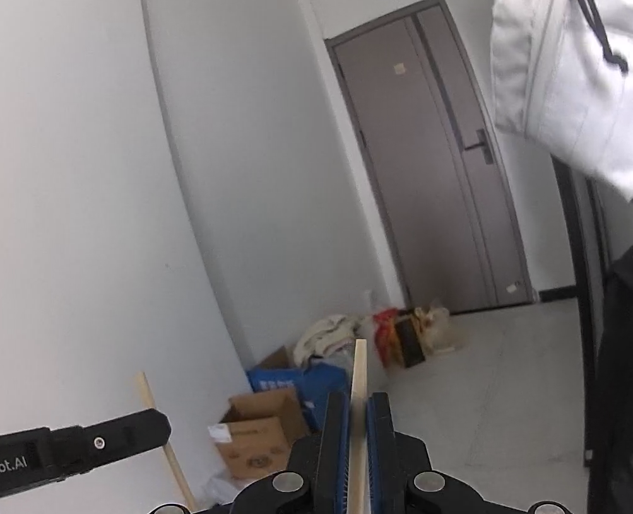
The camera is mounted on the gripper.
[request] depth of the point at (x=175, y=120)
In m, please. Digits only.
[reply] 1.36
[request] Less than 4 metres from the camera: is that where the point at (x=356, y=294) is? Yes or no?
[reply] yes
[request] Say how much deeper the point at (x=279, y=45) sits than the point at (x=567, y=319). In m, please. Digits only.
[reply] 0.33
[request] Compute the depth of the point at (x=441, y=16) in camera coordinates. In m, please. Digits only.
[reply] 1.97
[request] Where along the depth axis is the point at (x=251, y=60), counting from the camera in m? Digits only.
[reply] 1.82
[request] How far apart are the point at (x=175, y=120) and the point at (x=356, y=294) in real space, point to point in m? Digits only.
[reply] 1.35
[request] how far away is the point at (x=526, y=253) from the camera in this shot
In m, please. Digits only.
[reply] 2.08
